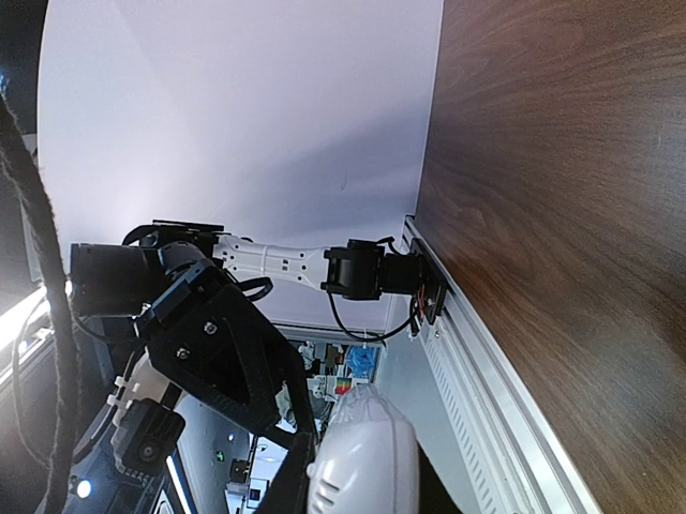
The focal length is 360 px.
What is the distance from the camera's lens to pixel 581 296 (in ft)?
0.658

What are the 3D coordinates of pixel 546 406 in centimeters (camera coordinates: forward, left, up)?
(21.8, -14.1, -10.8)

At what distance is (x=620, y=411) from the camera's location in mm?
147

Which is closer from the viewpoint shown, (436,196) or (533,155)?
(533,155)

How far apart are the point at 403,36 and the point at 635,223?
603 millimetres

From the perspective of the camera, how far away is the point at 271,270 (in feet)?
1.747

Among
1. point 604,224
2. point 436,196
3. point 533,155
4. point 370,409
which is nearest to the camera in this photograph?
point 370,409

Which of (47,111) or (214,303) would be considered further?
(47,111)

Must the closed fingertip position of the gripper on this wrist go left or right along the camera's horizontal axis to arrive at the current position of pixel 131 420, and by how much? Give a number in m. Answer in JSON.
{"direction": "left", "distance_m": 0.136}

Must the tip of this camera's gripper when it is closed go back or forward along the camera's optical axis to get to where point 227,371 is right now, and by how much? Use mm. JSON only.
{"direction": "forward", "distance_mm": 90}

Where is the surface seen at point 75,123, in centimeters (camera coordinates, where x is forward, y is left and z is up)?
(65.2, 64.4, 31.0)

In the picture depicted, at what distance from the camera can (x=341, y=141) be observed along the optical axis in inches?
26.82

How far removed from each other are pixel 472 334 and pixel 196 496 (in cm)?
494.5

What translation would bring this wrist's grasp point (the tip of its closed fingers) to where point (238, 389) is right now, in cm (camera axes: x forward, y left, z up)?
(8.5, 6.0, -1.7)

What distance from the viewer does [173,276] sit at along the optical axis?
0.246 meters

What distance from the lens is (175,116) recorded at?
660 millimetres

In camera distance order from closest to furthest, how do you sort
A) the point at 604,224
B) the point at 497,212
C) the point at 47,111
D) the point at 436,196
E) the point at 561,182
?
1. the point at 604,224
2. the point at 561,182
3. the point at 497,212
4. the point at 436,196
5. the point at 47,111

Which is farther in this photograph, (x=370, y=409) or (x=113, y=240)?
(x=113, y=240)

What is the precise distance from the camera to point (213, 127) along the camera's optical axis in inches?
26.44

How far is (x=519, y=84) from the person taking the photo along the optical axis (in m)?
0.295

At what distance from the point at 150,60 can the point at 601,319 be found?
84.7cm

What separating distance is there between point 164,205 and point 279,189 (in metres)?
0.266

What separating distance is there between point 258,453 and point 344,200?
3.683m

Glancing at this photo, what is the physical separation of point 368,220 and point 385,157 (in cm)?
13.1

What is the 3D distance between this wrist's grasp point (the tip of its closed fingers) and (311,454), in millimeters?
20

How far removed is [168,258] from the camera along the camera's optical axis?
263mm

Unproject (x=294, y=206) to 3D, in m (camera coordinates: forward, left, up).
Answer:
(0.729, 0.110, 0.099)
